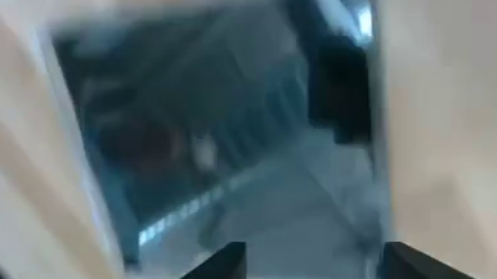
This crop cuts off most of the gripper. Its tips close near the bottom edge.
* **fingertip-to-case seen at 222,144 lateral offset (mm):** 38 left
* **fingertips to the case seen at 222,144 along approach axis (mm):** 87
